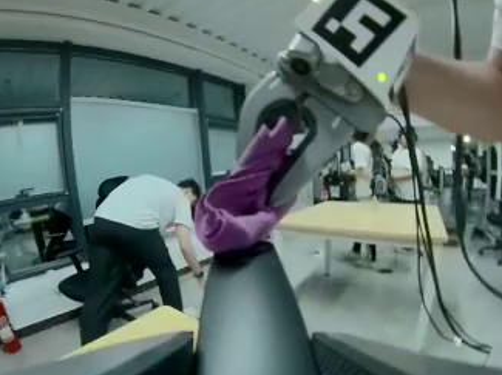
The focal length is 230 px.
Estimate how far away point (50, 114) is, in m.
1.681
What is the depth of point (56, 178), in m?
1.807
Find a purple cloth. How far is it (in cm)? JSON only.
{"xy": [234, 216], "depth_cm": 17.9}
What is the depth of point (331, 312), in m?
1.757
